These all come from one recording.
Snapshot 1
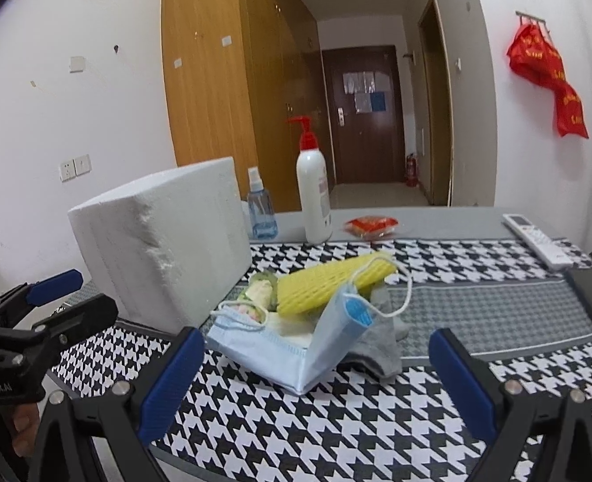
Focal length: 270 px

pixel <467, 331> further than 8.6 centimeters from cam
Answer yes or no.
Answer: Yes
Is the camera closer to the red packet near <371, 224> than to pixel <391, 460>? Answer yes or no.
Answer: No
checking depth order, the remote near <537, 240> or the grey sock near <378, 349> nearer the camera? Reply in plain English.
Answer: Closer: the grey sock
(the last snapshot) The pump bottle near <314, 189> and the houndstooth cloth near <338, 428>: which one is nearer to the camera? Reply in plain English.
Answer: Should be the houndstooth cloth.
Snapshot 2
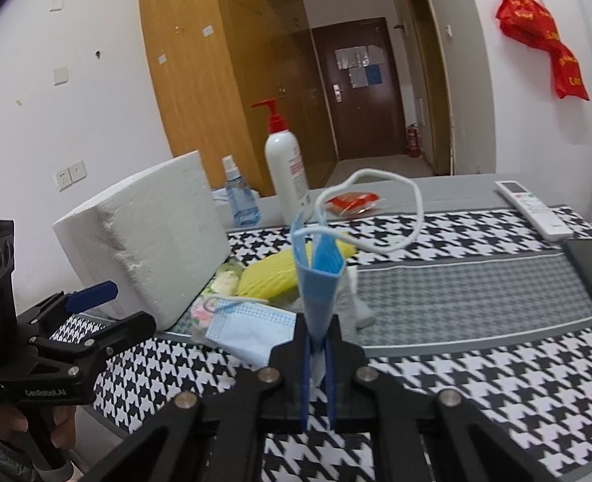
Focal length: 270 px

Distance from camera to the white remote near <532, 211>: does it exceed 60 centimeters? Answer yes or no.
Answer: No
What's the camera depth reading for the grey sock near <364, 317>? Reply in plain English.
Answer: Roughly 21.4 centimeters.
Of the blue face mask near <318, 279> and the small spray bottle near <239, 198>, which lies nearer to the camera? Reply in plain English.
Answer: Pretty sure it's the blue face mask.
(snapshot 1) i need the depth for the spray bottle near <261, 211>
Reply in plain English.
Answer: Roughly 47.0 centimeters from the viewpoint.
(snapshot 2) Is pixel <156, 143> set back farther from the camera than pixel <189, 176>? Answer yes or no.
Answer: Yes
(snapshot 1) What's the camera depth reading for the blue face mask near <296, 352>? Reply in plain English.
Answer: Looks like 22.0 centimeters.
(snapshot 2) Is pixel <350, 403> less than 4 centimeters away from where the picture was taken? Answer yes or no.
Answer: No
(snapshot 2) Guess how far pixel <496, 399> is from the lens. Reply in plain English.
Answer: The depth is 11.9 centimeters.
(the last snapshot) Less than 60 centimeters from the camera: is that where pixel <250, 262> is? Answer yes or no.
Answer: Yes
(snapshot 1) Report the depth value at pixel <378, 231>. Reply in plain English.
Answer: Estimated at 40.4 centimeters.
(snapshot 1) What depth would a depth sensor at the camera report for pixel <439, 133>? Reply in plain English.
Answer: Depth: 227.1 centimeters.
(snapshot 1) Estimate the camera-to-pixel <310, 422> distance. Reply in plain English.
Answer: Estimated at 16.2 centimeters.
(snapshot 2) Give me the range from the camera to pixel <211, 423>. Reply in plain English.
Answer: I'd say 6.0 centimeters.
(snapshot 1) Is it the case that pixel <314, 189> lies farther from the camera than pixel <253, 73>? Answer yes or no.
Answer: No
